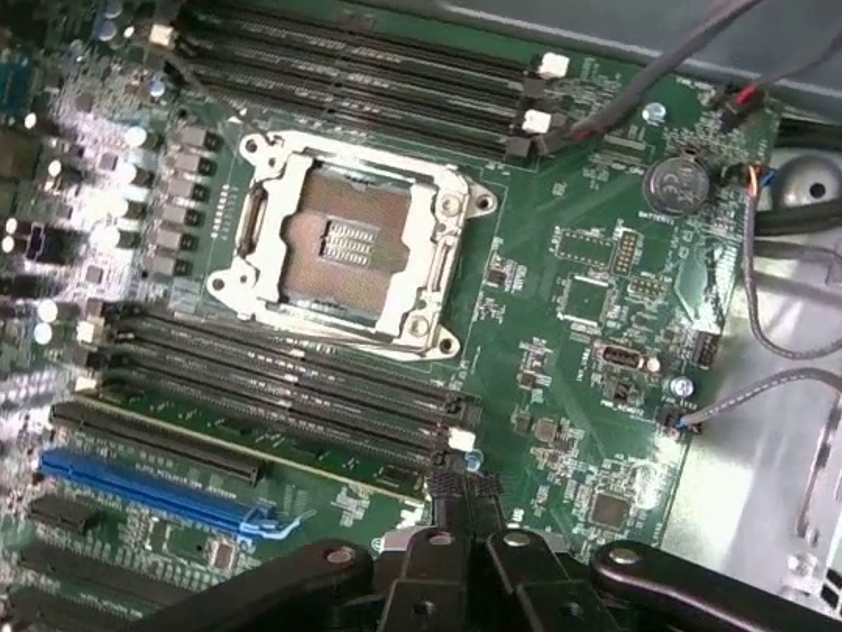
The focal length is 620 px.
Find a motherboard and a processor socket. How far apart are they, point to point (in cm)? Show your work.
Motherboard: pixel (286, 278), depth ~ 23.8 cm
Processor socket: pixel (348, 233), depth ~ 23.6 cm
Offset in the image plane ~ 3.0 cm
Depth offset = 23.8 - 23.6 = 0.2 cm
Total distance = sqrt(offset in the image plane**2 + depth offset**2) = sqrt(3.0**2 + 0.2**2) = 3.0 cm
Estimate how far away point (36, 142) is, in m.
0.249
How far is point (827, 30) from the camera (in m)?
0.174
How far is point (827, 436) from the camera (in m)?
0.228
